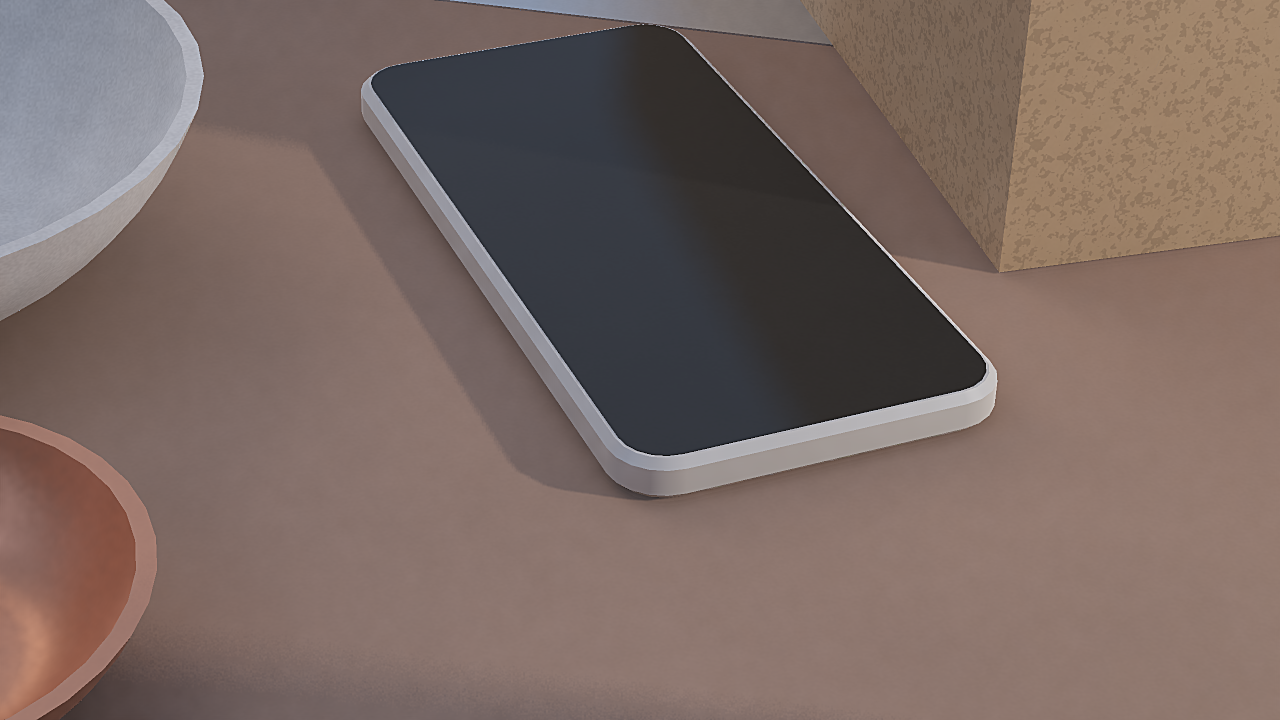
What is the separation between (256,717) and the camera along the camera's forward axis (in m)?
0.386

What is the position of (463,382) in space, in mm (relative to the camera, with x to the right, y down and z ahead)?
(-30, 4, 459)

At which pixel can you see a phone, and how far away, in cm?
(671, 261), 47.8 cm

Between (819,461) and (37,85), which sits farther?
(37,85)

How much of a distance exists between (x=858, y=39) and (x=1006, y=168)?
78 millimetres

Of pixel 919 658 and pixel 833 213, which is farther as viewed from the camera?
pixel 833 213

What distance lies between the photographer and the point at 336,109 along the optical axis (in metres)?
0.539

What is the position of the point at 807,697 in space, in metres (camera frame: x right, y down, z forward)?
(0.025, 0.050, 0.393)

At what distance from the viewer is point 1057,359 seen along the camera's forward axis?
1.541 feet

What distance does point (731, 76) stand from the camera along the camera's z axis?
555 mm

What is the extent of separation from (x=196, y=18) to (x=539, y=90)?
88 mm

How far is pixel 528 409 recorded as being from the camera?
453 millimetres

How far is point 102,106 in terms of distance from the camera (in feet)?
1.639

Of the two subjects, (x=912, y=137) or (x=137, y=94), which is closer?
(x=137, y=94)

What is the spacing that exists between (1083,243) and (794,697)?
0.138 m

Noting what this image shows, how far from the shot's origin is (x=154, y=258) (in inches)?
19.29

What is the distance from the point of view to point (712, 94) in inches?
20.91

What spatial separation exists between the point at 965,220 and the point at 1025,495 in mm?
85
